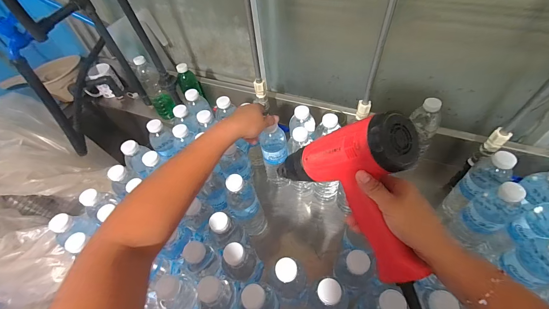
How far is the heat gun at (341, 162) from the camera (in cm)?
37.2
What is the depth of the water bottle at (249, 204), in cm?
54.2
